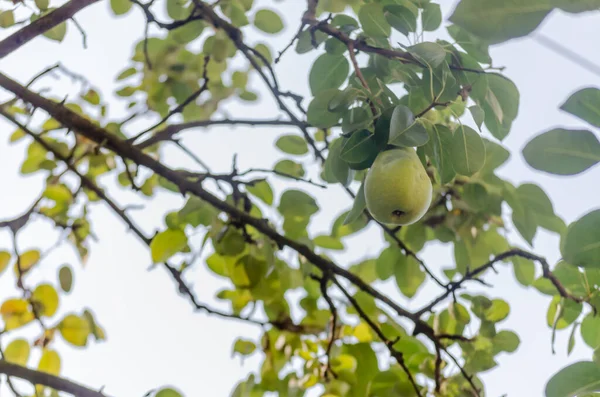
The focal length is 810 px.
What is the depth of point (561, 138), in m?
0.765
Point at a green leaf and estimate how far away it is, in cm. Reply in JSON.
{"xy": [498, 104], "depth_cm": 84.5}
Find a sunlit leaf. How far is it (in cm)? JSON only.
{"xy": [167, 244], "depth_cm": 108.7}
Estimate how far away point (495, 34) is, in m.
0.632
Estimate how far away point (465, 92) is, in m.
0.828
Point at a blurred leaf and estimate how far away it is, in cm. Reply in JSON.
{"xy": [467, 151], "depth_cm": 77.9}
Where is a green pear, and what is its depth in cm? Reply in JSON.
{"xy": [398, 187], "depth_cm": 74.8}
